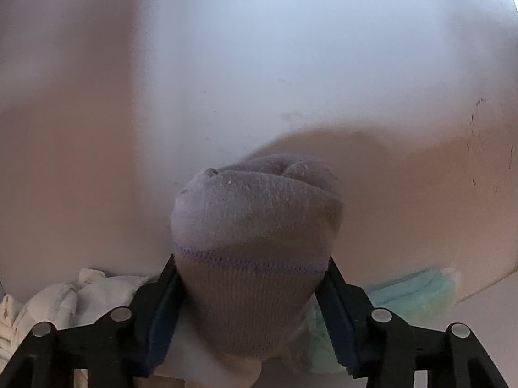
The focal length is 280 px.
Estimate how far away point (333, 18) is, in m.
0.135
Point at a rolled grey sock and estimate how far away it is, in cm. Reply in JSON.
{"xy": [252, 255], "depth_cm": 8.8}
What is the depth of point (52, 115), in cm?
12.4
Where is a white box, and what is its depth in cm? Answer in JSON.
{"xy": [37, 104], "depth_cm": 12.1}
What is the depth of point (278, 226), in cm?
8.8
